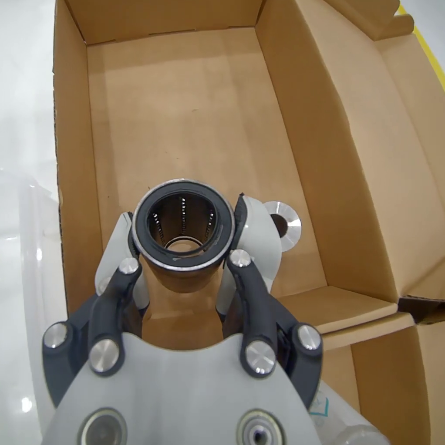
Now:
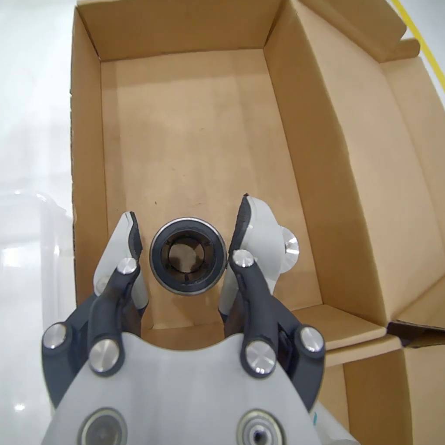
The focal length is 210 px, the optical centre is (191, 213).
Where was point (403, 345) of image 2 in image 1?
[416, 322]
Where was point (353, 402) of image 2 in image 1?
[364, 387]
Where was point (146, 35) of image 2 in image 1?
[133, 15]
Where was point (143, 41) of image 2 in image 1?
[130, 21]
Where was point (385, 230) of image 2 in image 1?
[390, 203]
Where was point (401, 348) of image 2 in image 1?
[414, 325]
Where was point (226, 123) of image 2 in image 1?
[219, 103]
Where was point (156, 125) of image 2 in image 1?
[147, 108]
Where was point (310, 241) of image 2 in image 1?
[312, 222]
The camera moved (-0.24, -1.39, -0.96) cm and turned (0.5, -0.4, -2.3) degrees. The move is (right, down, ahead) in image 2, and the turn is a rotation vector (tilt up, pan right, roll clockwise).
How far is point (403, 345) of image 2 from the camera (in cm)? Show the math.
Same point in image 1: (416, 322)
Lens distortion: too large to triangulate
Depth ≈ 13.2 cm
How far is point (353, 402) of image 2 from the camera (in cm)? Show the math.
Same point in image 1: (364, 387)
Lens distortion: too large to triangulate
Depth ≈ 17.5 cm
